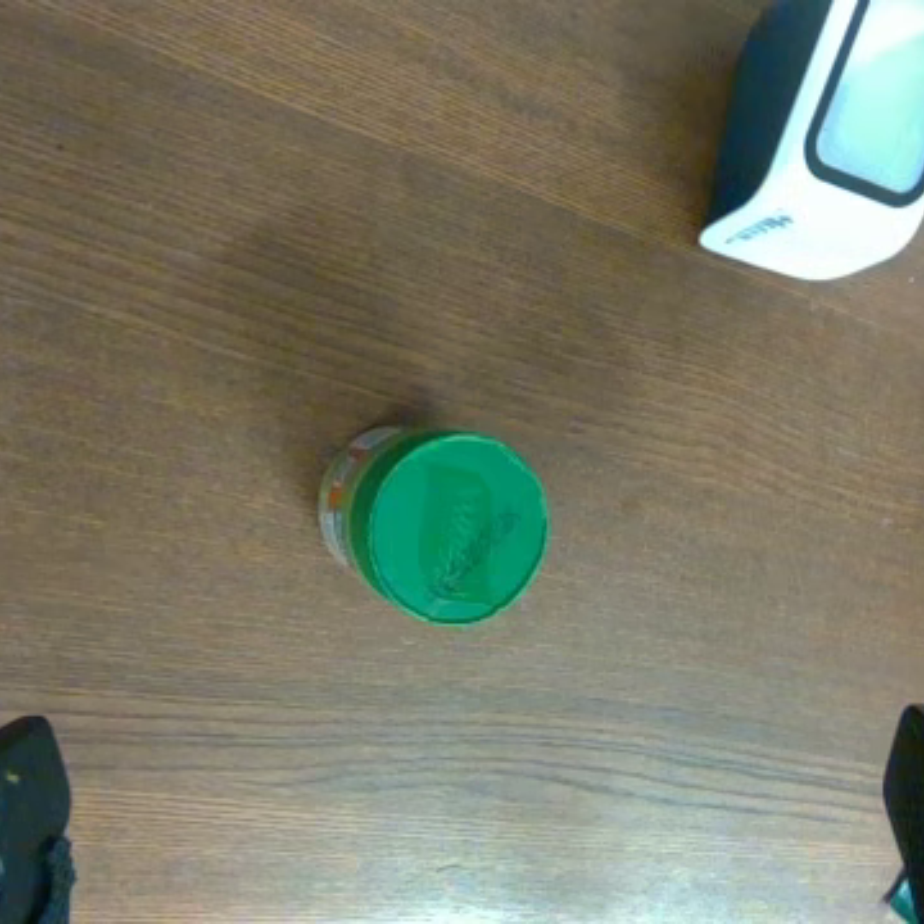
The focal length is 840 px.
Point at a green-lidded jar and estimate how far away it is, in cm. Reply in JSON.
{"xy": [432, 491], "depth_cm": 27.6}
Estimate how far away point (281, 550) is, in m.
0.340
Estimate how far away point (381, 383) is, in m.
0.353
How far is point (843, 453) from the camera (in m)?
0.455
